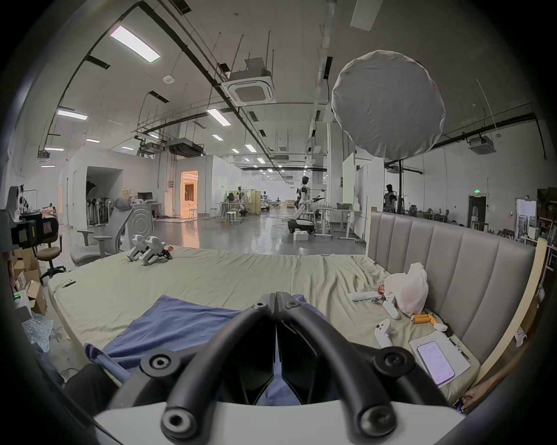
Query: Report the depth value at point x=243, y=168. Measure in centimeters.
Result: 780.4 centimeters
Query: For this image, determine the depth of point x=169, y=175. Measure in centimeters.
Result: 651.5 centimeters
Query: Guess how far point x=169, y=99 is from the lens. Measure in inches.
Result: 175.2 inches
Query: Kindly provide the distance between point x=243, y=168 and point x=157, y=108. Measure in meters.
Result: 5.247 meters
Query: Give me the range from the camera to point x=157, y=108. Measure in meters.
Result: 4.777 meters
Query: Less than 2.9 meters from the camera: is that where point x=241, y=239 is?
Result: nope
